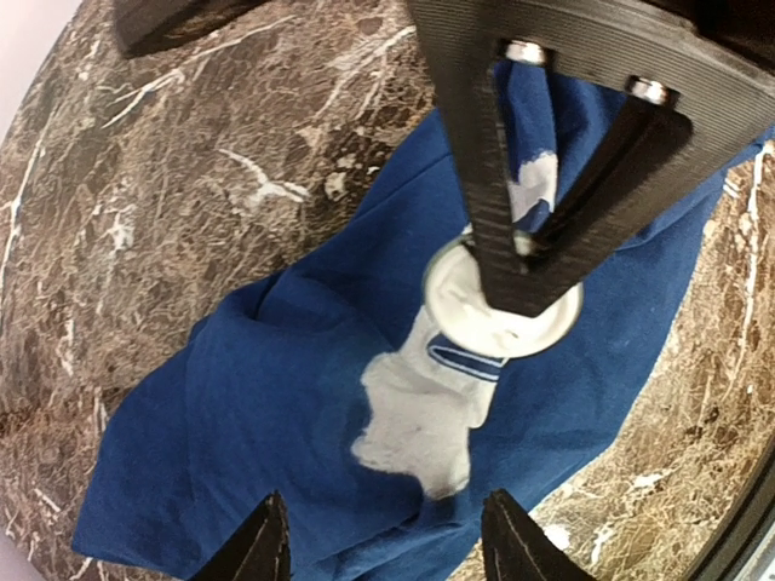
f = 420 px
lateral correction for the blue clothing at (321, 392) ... Left: 2.2 centimeters.
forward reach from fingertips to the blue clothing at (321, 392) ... 4.9 centimeters.
